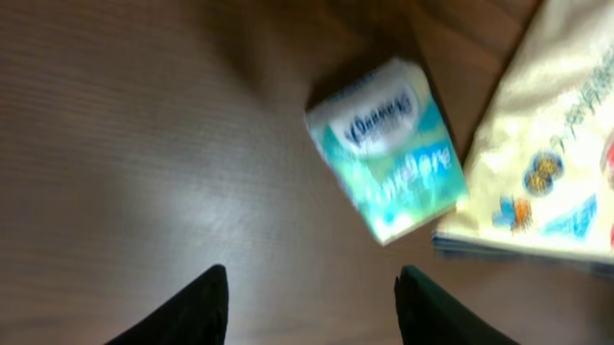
Input: If you removed whichever of the wet-wipe pack located at (x=535, y=211) or the small teal-and-white Kleenex tissue pack located at (x=376, y=126) is further right in the image, which would remain?
Output: The small teal-and-white Kleenex tissue pack
Input: If I drag the small teal-and-white Kleenex tissue pack located at (x=376, y=126) straight toward the wet-wipe pack located at (x=535, y=211), which way does it move in the image, left or right?
Output: Right
